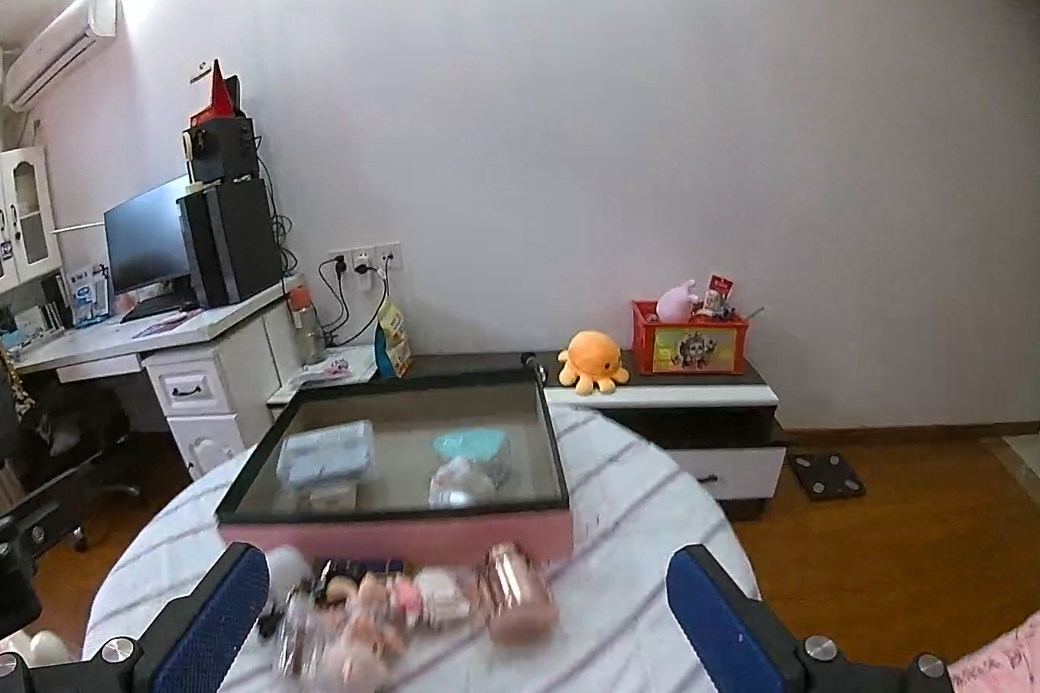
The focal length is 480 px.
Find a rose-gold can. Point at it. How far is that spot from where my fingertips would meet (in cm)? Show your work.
Where the fingertips would meet: at (468, 545), depth ~ 12.9 cm
Rose-gold can: at (522, 612), depth ~ 25.9 cm
Ahead = object depth - fingertip depth = 25.9 - 12.9 = 13.0 cm
Right of the fingertips ~ 3.2 cm
Down from the fingertips ~ 7.8 cm
Total distance = sqrt(ahead**2 + right**2 + down**2) = sqrt(13.0**2 + 3.2**2 + 7.8**2) = 15.5 cm
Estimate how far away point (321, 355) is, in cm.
157.6
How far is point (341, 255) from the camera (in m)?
1.499
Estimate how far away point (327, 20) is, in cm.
111.6
